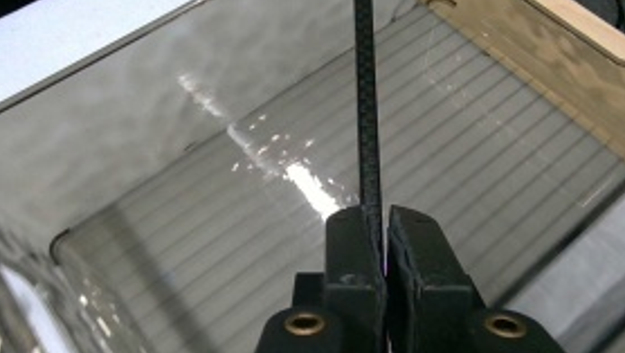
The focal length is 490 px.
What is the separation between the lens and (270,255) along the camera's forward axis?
216mm

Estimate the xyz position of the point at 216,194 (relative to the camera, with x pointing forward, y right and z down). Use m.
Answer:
(0.234, -0.045, 0.009)

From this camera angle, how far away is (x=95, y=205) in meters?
0.230

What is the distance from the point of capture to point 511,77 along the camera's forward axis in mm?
260

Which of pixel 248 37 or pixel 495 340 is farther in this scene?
pixel 248 37

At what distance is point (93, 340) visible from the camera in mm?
189

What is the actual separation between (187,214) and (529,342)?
0.616ft

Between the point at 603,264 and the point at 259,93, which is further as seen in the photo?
the point at 259,93

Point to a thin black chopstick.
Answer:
[365,84]

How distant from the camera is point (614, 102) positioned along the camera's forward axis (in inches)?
9.29

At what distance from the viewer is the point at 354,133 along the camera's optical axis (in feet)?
0.807

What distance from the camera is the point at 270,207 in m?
0.228

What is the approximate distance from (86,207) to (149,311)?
5.9 centimetres

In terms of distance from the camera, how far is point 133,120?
0.211 m

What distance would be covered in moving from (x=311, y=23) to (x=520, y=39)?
114 mm

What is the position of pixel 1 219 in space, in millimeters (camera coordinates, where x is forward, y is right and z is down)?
(188, -118, 16)

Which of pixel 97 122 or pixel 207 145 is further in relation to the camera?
pixel 207 145

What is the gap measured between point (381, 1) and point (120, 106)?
0.148m
